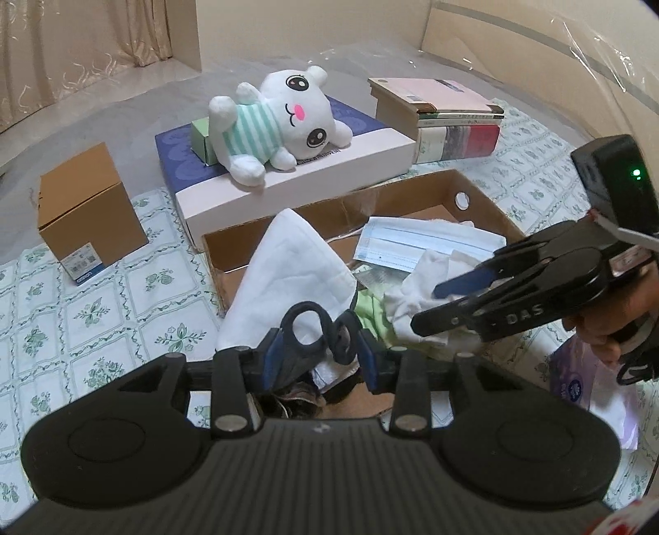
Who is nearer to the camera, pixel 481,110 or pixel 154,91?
pixel 481,110
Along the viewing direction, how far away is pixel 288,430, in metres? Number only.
0.058
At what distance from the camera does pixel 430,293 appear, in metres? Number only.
0.260
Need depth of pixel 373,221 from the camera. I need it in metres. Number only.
0.347
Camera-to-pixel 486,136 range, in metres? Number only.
0.518
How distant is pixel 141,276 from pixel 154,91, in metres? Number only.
0.810
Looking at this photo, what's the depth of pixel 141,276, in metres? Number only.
0.323
